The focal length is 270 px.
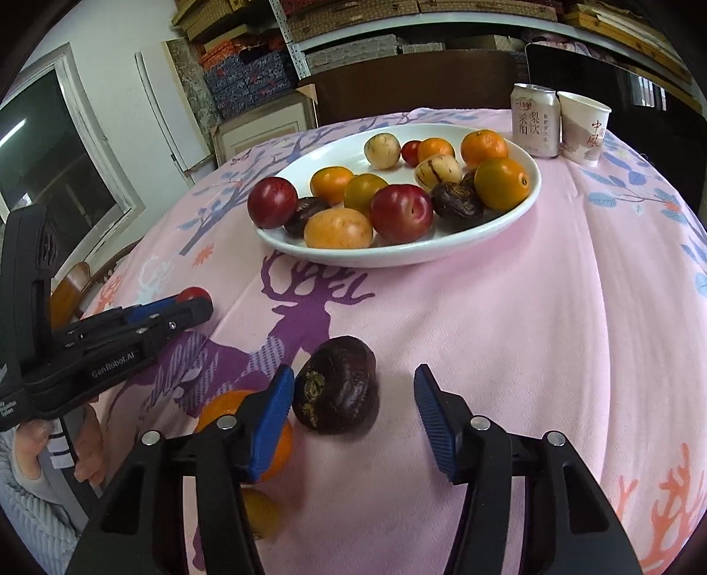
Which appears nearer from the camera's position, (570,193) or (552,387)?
(552,387)

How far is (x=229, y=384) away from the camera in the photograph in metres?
0.15

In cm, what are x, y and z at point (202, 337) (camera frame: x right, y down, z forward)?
(-11.7, 2.8, 18.5)

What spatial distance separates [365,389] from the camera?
0.11m

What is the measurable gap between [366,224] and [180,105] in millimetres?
1553

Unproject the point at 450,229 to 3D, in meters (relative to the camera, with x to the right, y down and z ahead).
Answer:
(0.066, -0.049, 0.174)

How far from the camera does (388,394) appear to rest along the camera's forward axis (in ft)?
0.41

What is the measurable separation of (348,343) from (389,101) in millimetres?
1097

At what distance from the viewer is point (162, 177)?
1.00m

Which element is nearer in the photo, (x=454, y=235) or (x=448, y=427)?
(x=448, y=427)

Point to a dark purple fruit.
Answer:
[337,391]

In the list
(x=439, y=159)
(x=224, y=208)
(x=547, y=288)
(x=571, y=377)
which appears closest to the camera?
(x=571, y=377)

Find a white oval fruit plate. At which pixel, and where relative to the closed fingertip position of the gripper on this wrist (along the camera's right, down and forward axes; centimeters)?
(486, 230), offset (6.8, -7.4, -0.1)

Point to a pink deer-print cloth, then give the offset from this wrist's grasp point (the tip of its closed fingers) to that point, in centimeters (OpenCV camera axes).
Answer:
[552,309], offset (11.0, -3.2, -0.5)

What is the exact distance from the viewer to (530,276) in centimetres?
14.3

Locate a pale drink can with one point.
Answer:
[535,121]

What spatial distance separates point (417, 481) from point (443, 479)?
0.037 feet

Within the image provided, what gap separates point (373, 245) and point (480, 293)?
0.251 feet

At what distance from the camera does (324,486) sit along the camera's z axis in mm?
102

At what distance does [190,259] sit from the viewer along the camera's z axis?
27.5 cm

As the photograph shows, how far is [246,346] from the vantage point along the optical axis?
0.17 m
